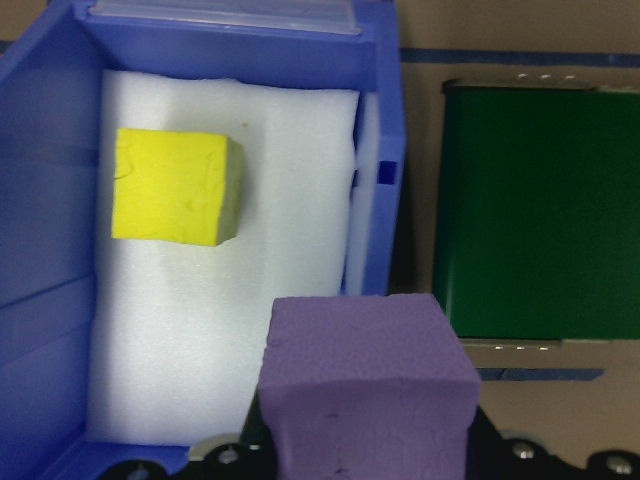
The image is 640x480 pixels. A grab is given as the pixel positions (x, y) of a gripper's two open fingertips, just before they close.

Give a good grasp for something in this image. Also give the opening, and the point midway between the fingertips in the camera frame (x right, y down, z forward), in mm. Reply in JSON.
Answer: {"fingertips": [[181, 253], [199, 120]], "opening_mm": 82, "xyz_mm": [-81, -32, 282]}

